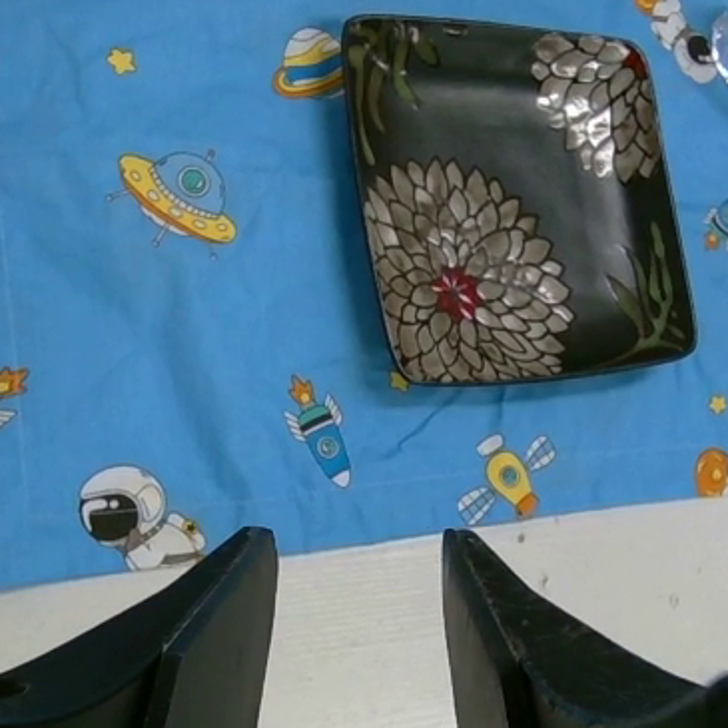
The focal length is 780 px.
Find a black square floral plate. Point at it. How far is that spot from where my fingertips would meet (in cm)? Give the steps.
Where the fingertips would meet: at (353, 543), depth ≈ 14.9 cm
Black square floral plate: at (527, 258), depth ≈ 42.2 cm
Ahead = object depth − fingertip depth = 42.2 − 14.9 = 27.3 cm
Right of the fingertips ≈ 8.3 cm
Down from the fingertips ≈ -12.4 cm
Total distance = √(ahead² + right² + down²) = √(27.3² + 8.3² + (-12.4)²) = 31.1 cm
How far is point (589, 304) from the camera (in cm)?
43.0
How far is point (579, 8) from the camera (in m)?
0.464
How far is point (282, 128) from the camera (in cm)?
38.0
